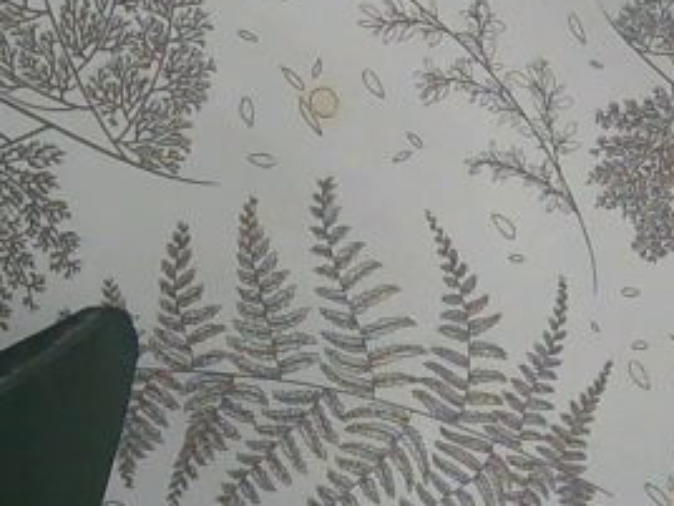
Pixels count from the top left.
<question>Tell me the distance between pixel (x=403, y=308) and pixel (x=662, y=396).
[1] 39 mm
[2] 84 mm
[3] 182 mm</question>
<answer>2</answer>
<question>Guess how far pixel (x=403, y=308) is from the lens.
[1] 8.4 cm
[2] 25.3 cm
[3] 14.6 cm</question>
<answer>2</answer>
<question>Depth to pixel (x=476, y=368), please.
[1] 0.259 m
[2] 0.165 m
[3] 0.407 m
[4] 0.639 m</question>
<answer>1</answer>
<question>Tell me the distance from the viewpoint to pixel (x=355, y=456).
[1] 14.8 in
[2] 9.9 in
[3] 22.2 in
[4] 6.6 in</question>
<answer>2</answer>
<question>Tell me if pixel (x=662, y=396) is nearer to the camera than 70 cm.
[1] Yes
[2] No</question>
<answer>1</answer>
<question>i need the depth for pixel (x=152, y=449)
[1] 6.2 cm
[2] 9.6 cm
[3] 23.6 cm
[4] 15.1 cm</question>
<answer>3</answer>
